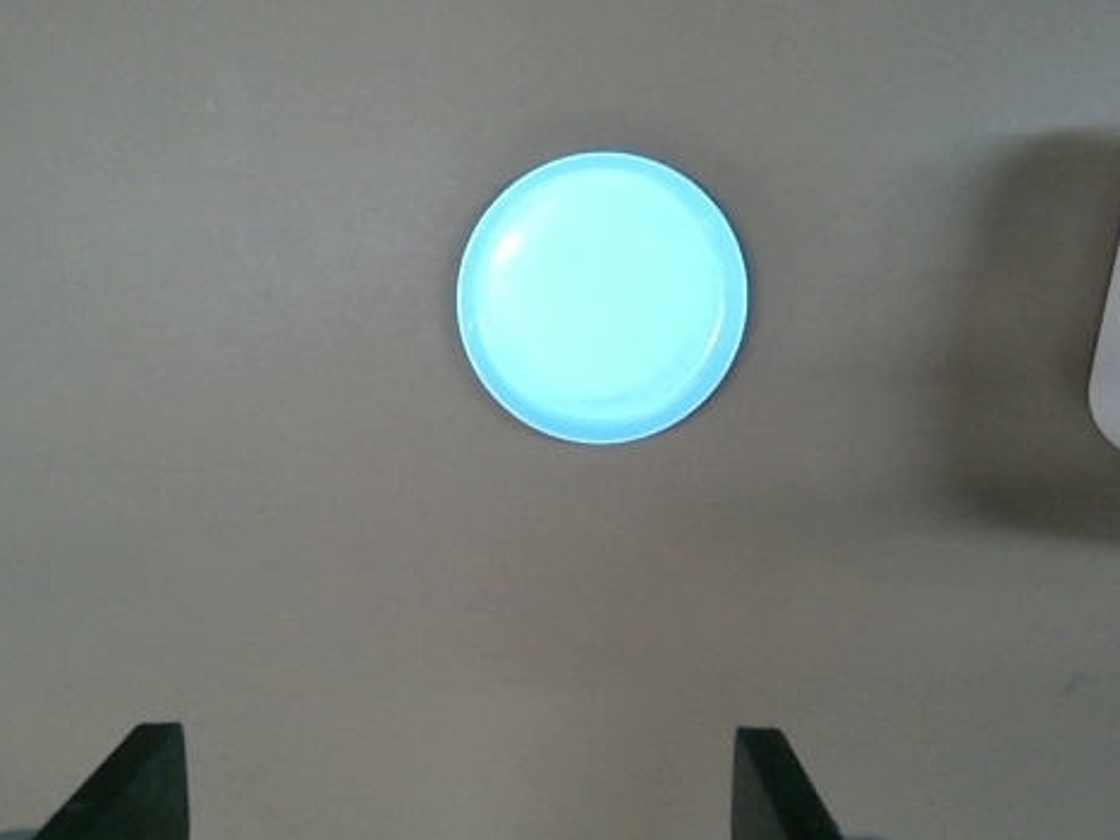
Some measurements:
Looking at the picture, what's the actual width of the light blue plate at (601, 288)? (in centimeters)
about 18.4 centimeters
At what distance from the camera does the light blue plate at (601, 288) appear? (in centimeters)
about 60.6 centimeters
